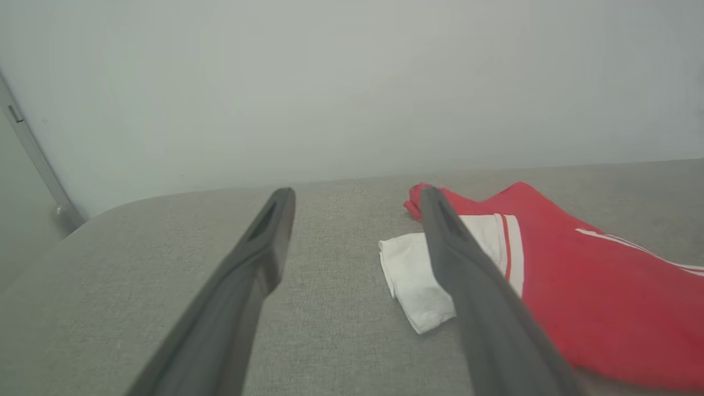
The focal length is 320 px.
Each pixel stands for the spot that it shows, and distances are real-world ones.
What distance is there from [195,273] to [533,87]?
0.627m

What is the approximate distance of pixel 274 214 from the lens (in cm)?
9.3

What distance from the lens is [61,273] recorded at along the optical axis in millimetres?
349

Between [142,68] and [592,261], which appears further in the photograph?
[142,68]

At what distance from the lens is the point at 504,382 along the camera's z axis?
0.180 ft

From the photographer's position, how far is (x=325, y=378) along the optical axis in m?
0.220

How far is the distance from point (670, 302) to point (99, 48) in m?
0.833

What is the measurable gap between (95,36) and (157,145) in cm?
21.6

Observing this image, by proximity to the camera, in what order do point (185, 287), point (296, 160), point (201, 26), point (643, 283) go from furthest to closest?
point (296, 160) → point (201, 26) → point (185, 287) → point (643, 283)

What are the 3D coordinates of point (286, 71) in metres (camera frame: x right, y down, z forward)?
(-0.119, -0.231, 0.566)

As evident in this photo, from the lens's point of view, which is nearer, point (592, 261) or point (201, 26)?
point (592, 261)

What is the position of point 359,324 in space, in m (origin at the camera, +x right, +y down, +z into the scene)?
(0.006, 0.097, 0.251)

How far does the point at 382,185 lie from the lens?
44.3cm

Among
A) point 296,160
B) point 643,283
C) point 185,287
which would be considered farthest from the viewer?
point 296,160

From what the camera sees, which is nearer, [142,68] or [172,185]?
[142,68]

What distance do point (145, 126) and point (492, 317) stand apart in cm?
73.1

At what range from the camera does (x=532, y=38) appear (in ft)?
1.724

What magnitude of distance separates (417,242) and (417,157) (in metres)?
0.386

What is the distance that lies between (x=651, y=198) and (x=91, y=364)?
22.83 inches

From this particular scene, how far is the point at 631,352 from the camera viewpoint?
7.23 inches

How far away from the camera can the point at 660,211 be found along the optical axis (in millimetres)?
329

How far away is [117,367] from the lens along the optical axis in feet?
0.792

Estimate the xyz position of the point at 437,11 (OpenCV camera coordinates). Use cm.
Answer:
(14.5, -32.0, 50.8)
